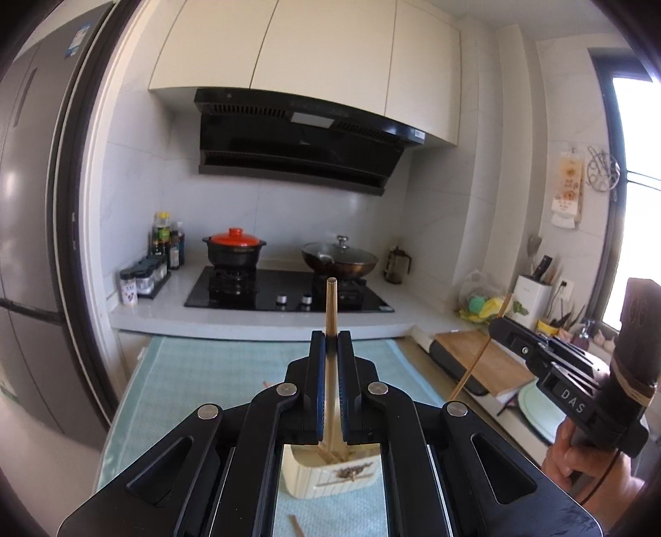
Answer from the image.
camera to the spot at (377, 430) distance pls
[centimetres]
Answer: 7 cm
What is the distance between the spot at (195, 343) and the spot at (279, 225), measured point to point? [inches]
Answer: 29 in
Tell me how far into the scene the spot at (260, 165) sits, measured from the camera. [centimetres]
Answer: 100 cm
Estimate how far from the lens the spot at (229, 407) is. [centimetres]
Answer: 46 cm
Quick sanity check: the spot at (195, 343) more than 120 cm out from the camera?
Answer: No
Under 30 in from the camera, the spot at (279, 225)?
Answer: No
